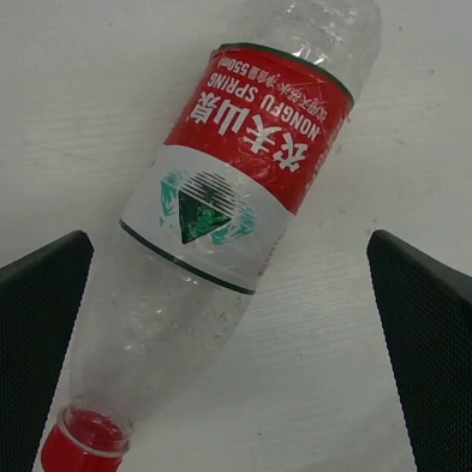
Q: right or left: the red-white label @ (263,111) position relative to gripper in the photo?
A: right
Q: Please determine whether the bottle is within 1 centimeter of the gripper's fingertips in straight-line distance.
A: Nope.
Q: To reach the red-white label in this image, which way should the bottle go vertically?
A: up
Q: Would moving the gripper ahead by 2.2 centimeters leave its fingertips short of the red-white label?
A: Yep.
